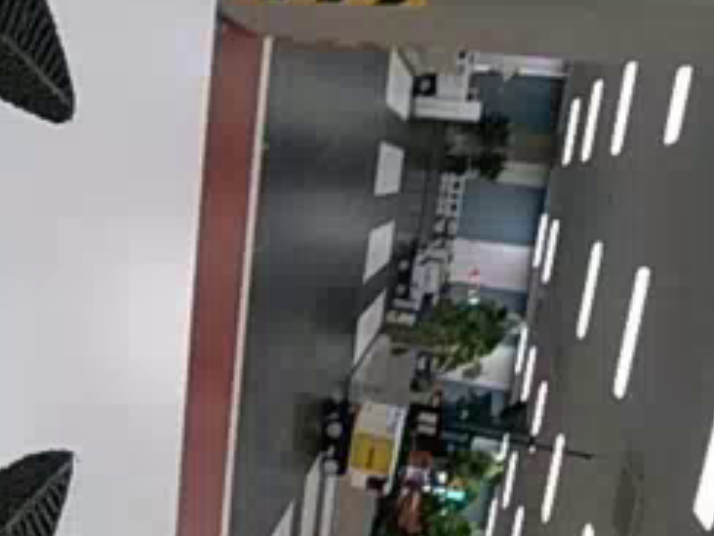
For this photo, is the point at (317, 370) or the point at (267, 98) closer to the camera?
Pretty sure it's the point at (267, 98).

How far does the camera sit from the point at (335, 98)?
14.9 feet from the camera.

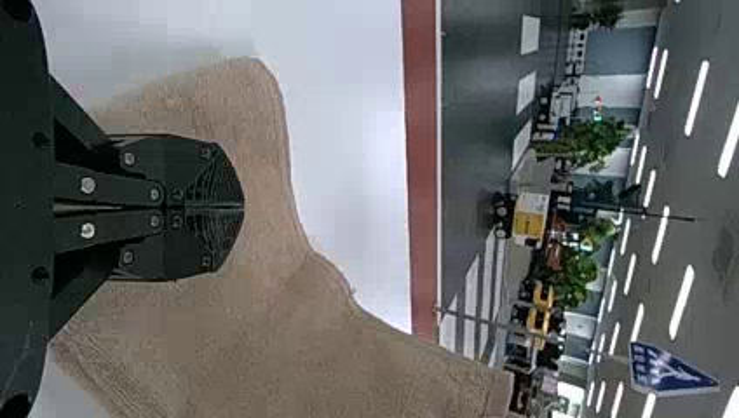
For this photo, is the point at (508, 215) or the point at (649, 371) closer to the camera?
Pretty sure it's the point at (649, 371).

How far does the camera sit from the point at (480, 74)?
13.1 feet from the camera.

